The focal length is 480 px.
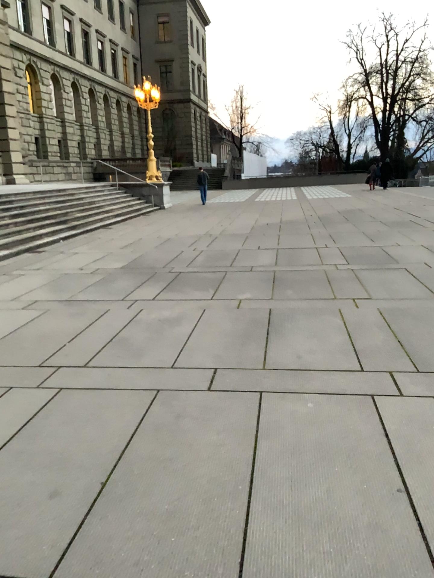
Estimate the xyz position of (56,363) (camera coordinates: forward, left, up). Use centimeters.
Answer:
(407, 135, -68)

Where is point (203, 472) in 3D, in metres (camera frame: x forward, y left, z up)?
(2.51, 0.07, -0.98)

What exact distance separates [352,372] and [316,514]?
5.33 ft

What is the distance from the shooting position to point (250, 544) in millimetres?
2016

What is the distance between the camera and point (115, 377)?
3.75 metres

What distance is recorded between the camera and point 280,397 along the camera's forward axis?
3301 millimetres

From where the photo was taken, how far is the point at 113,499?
2330 mm

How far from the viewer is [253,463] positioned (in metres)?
2.56

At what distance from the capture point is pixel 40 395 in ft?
11.5

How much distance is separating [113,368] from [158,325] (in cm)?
111

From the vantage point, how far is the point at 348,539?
2.01 metres

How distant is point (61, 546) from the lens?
205cm

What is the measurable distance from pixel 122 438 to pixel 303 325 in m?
2.44

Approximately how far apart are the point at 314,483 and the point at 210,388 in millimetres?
1252

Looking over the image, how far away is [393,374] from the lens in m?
3.55

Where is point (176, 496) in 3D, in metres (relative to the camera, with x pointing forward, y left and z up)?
(2.32, 0.19, -1.03)

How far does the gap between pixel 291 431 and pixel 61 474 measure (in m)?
1.31
